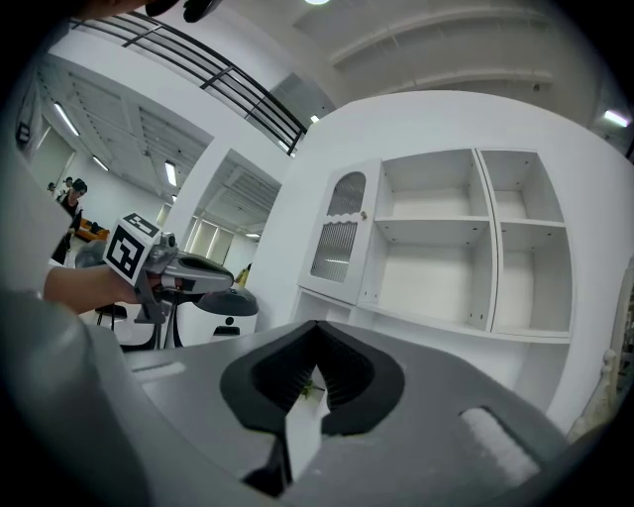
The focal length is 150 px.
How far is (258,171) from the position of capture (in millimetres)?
1603

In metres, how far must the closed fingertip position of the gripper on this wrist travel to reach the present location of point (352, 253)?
0.45

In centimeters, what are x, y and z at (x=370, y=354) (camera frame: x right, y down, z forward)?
(2.6, 5.1, 6.3)

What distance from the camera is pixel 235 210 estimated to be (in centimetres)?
342.0

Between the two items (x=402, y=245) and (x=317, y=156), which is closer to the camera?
(x=402, y=245)

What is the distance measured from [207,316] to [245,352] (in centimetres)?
88.7

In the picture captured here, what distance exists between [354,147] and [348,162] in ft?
0.64

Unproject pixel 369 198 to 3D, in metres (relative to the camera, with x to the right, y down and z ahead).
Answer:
(0.203, -0.211, 0.563)

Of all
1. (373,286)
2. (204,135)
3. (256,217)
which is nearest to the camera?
(373,286)

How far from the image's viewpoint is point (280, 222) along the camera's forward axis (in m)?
1.44

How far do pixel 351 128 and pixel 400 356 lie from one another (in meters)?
1.77

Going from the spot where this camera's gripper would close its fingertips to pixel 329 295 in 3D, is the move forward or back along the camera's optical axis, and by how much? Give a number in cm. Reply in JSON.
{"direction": "forward", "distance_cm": 43.4}

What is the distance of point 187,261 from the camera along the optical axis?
199 mm

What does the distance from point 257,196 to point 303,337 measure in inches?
112.12

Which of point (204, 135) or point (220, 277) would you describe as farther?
point (204, 135)

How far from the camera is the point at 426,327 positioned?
0.49 m

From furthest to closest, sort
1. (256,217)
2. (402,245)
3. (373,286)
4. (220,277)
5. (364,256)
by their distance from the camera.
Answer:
1. (256,217)
2. (402,245)
3. (373,286)
4. (364,256)
5. (220,277)

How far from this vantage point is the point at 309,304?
2.287ft

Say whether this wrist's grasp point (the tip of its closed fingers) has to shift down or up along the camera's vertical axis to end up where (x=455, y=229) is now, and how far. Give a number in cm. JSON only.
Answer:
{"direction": "up", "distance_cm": 12.6}

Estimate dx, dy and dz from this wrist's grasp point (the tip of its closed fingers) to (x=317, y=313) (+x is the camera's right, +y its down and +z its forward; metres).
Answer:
(0.004, 0.269, 0.637)

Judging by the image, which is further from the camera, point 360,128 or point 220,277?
point 360,128

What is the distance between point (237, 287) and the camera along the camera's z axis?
987mm

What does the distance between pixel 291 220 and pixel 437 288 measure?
116.5cm

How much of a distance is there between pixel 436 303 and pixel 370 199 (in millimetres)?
491

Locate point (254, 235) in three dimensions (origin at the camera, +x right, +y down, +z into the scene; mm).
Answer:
(-2281, -576, 5086)

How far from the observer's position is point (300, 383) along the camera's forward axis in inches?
3.26

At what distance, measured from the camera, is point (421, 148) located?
2.305 ft
